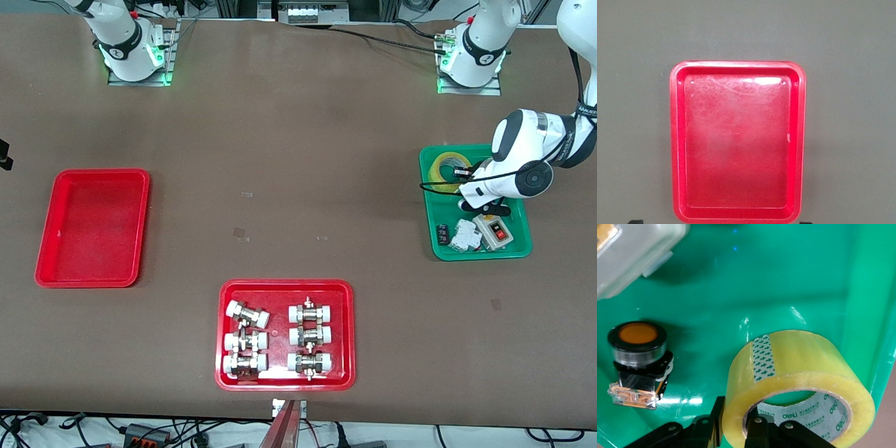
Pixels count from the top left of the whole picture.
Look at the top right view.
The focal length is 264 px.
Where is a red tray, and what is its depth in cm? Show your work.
Position in the image: (736, 141)
Endpoints: (737, 61), (737, 223)
Apparent size = 223 - 61 = 162 px
True size ≈ 33.0 cm
Distance = focal length × true size / apparent size = 264 × 33.0 / 162 = 53.8 cm
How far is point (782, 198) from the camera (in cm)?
56.9
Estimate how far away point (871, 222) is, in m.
0.578
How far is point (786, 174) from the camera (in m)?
0.563
